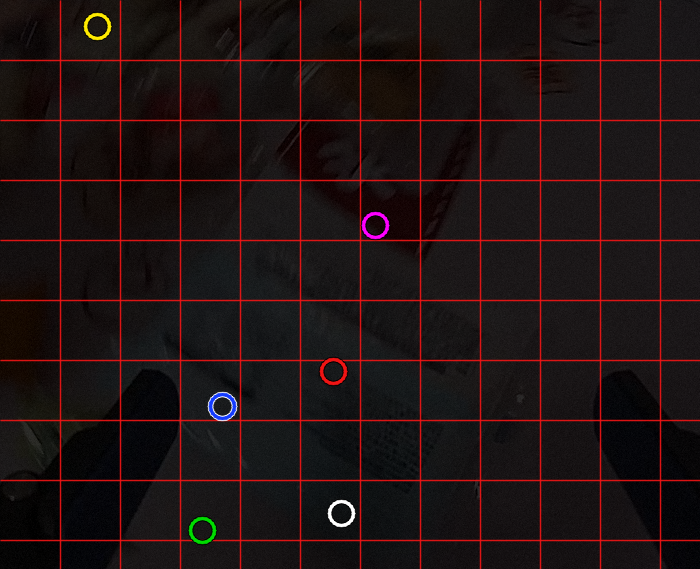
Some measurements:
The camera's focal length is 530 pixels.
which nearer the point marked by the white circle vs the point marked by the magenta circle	the point marked by the white circle
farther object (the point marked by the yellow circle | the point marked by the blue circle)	the point marked by the yellow circle
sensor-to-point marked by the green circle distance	0.190 m
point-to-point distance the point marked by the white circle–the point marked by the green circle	0.059 m
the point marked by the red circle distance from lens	0.194 m
